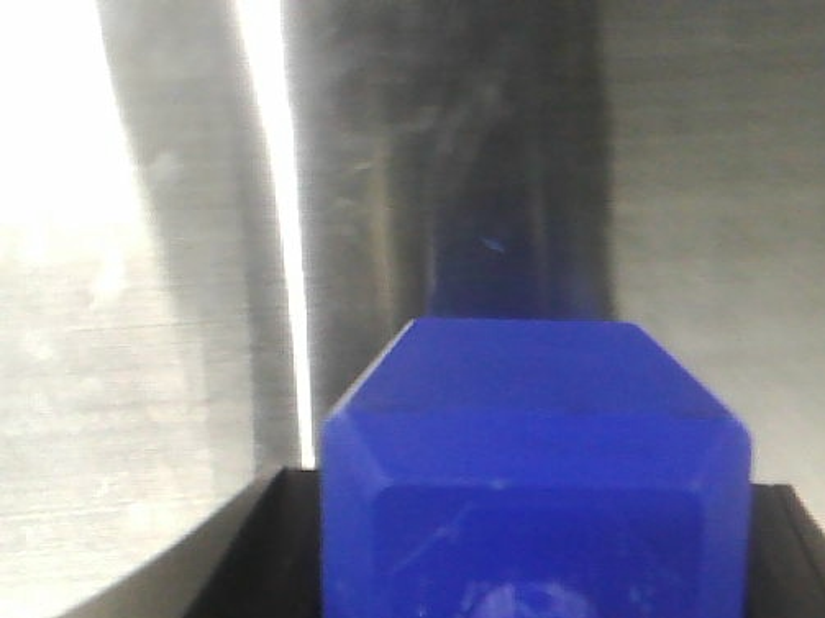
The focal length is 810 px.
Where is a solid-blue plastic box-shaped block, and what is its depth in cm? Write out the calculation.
Position in the image: (537, 490)
Endpoints: (324, 551), (744, 554)
Span in pixels = √((744 - 324)² + (554 - 551)²) = 420 px
True span ≈ 4.2 cm
Depth = focal length × true span / span in pixels = 810 × 4.2 / 420 = 8.1 cm
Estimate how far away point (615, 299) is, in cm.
16.7
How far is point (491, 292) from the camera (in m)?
0.166
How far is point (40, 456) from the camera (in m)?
0.168
